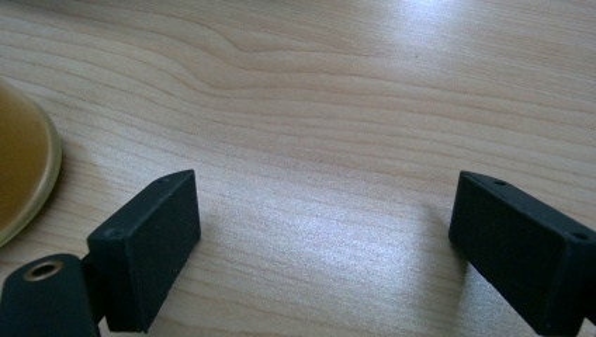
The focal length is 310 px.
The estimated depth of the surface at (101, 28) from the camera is 203 millimetres.
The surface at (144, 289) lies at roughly 69 millimetres from the camera.
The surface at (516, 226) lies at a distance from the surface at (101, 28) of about 249 millimetres.
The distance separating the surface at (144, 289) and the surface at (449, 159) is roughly 147 millimetres.
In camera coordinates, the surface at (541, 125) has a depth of 167 millimetres.
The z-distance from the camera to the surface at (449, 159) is 157 millimetres.
